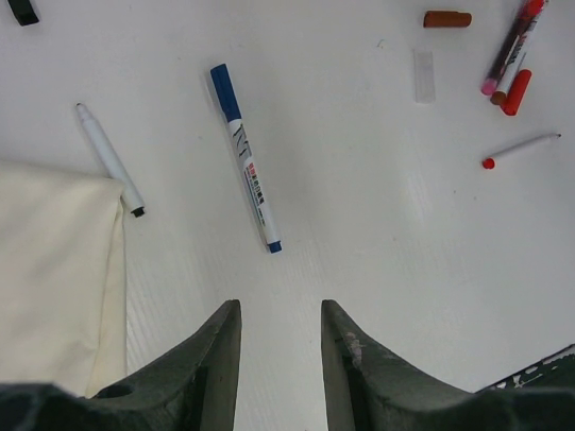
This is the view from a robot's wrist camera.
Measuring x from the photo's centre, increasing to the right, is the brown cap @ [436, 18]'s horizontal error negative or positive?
Positive.

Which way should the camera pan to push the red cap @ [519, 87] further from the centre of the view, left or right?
Left.

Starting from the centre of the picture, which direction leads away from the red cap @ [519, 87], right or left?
Left.

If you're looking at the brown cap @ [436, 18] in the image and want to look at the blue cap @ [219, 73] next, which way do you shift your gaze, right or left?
Left.

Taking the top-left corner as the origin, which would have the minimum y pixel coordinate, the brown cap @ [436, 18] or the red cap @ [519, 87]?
The brown cap.

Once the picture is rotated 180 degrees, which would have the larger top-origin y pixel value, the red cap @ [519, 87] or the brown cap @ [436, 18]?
The brown cap.

